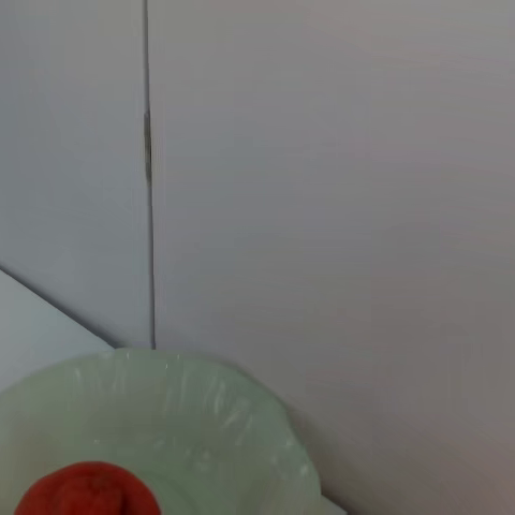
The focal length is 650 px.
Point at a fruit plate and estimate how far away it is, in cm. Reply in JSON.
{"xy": [161, 420], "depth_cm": 44.9}
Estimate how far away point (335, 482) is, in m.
0.438
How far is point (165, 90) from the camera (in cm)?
40.1
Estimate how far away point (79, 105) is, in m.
0.463
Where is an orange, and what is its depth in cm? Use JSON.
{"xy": [90, 493], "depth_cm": 34.9}
